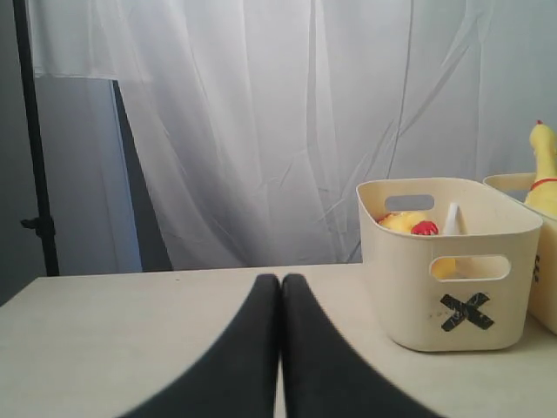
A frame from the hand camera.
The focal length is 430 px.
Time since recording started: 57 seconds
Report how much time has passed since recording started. 57 seconds
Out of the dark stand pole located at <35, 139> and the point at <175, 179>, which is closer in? the dark stand pole located at <35, 139>
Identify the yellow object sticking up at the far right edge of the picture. It is a yellow rubber chicken toy.
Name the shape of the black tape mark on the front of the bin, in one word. Cross
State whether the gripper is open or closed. It is closed.
